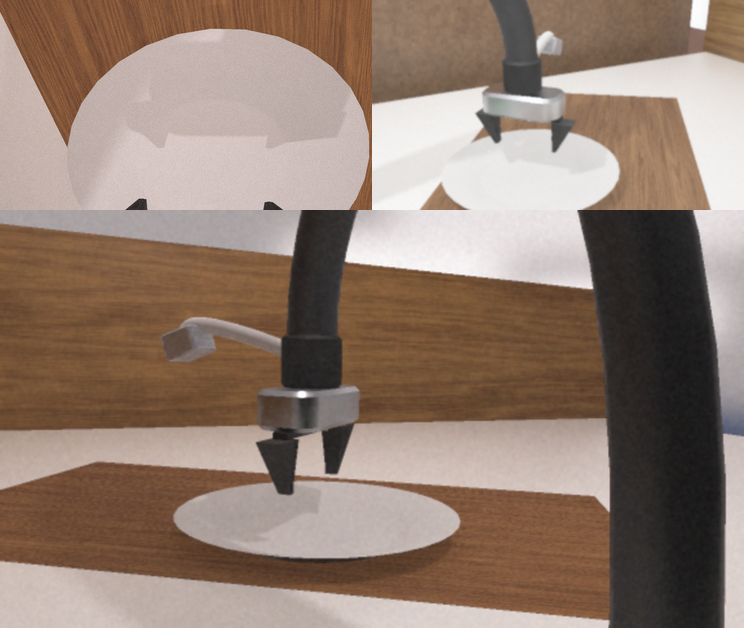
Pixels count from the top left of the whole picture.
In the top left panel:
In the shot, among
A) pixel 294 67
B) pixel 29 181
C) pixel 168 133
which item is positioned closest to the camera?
pixel 294 67

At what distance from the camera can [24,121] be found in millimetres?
165

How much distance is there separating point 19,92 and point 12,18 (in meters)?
0.056

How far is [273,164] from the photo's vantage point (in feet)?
0.560

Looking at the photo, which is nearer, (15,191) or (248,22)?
(248,22)

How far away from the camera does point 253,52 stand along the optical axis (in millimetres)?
124

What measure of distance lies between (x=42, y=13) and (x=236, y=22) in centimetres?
13.8

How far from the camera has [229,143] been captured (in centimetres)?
16.4

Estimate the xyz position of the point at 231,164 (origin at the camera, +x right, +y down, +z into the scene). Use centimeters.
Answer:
(4.0, 5.4, 17.2)

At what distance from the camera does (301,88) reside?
0.135m

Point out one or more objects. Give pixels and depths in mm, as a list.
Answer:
- plate (219,128): 159 mm

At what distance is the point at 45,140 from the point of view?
6.76 inches

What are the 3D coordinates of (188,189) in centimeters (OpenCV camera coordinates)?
(0.2, 8.1, 18.2)

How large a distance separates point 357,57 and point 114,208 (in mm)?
238

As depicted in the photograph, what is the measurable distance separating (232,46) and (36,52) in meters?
0.145

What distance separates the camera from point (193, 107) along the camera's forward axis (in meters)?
0.153

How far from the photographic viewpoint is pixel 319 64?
12.4cm

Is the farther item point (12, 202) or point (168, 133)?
point (12, 202)
